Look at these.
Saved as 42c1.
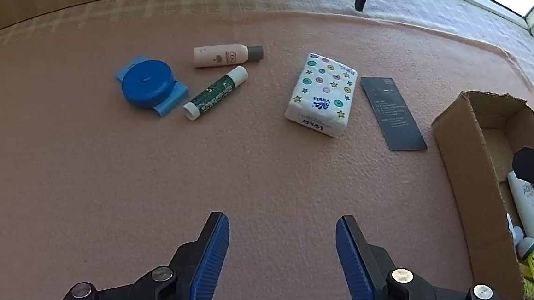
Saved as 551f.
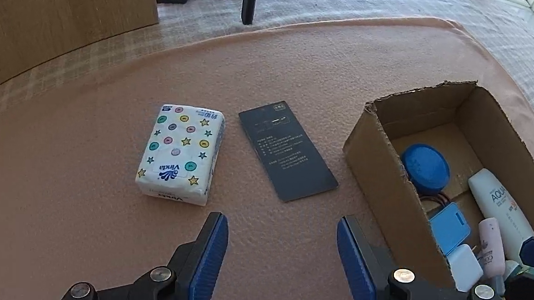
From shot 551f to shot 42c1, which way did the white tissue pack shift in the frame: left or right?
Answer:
right
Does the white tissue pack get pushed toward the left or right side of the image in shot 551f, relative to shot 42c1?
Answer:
left
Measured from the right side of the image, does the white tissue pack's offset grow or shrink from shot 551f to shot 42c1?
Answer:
shrink
